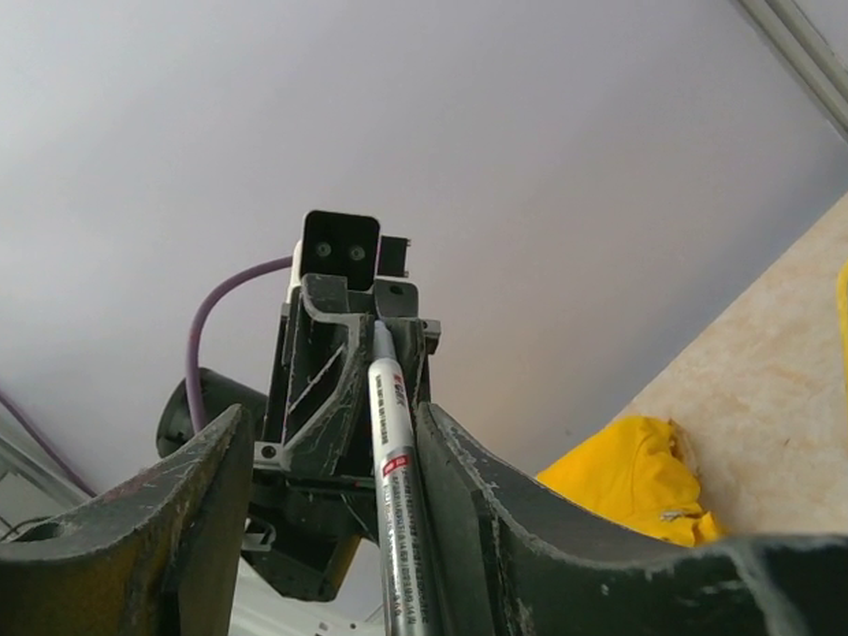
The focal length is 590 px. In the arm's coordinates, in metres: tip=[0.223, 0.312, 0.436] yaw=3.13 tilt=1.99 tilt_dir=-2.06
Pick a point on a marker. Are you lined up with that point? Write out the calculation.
Marker: pixel (413, 629)
Spot straight below the gripper: (367, 442)
Error right in the picture: about -0.003 m
Error up in the picture: about -0.052 m
Picture right, in the arm's axes = (cos(yaw), sin(yaw)) = (cos(3.13), sin(3.13)) = (-1.000, 0.012)
Picture up, in the arm's axes = (-sin(yaw), cos(yaw)) = (-0.012, -1.000)
Move = error right * picture right + error up * picture up = -0.003 * (-1.000, 0.012) + (-0.052) * (-0.012, -1.000) = (0.004, 0.052) m
New position = tip + move = (0.223, 0.312) + (0.004, 0.052) = (0.227, 0.364) m
Distance to move = sqrt(0.004^2 + 0.052^2) = 0.052 m
Lined up (within 0.02 m)? 0.052 >= 0.02, so no
